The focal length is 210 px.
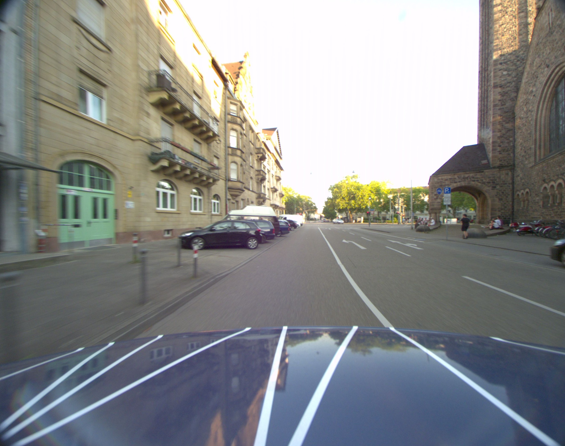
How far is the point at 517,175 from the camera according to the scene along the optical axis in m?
21.0

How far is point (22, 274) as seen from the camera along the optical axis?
5.35 m

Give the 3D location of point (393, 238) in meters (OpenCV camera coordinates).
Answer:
(8.92, 1.23, 16.62)

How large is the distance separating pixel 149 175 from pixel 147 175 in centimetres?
10

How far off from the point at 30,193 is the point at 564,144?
101ft

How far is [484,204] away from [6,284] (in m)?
39.1

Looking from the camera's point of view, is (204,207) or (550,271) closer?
(550,271)

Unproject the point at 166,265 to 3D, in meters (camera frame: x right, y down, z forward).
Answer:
(-3.95, 1.43, 7.11)

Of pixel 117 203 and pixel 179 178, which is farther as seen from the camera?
pixel 179 178

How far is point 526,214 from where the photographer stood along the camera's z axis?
62.6 feet

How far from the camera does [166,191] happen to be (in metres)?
14.5

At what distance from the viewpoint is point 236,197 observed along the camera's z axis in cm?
2390

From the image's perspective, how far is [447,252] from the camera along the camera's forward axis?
939 cm

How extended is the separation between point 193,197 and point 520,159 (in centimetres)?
3113

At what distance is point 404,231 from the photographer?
894 inches

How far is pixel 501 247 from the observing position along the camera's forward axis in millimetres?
10297

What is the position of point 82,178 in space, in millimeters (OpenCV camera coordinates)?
(-8337, -1854, 8753)

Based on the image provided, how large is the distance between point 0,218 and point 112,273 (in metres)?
4.31

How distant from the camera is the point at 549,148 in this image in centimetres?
1708

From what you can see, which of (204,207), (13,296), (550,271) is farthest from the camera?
(204,207)

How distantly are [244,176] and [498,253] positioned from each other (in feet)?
82.7

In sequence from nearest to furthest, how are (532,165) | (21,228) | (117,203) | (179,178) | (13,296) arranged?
(13,296)
(21,228)
(117,203)
(179,178)
(532,165)

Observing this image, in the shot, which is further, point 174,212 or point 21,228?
point 174,212
